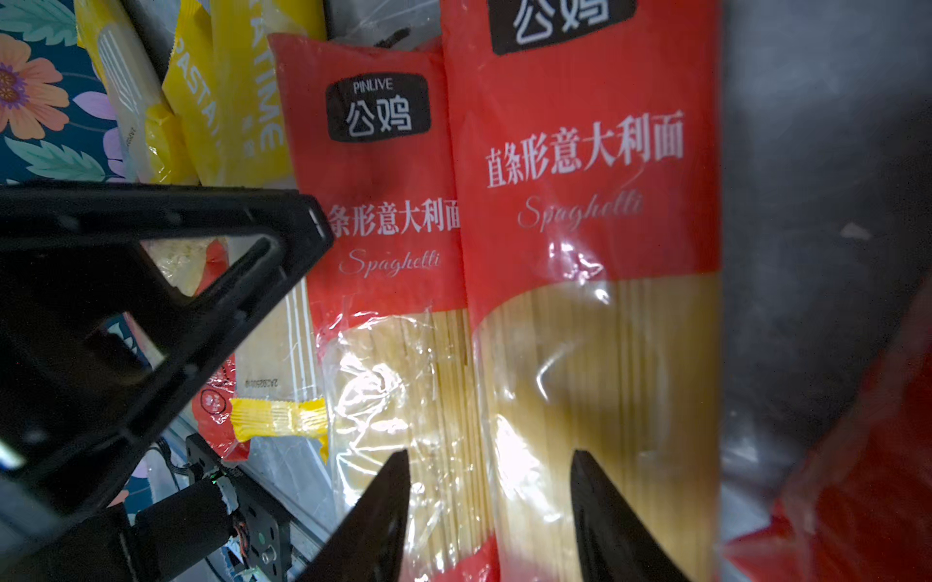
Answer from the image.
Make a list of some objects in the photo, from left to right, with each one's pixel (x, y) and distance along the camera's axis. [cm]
- yellow pasta package: [151, 135]; 24.7 cm
- yellow pasta package: [189, 86]; 23.4 cm
- yellow pasta package: [254, 152]; 17.4 cm
- red spaghetti package: [367, 131]; 12.3 cm
- red spaghetti package: [584, 132]; 9.2 cm

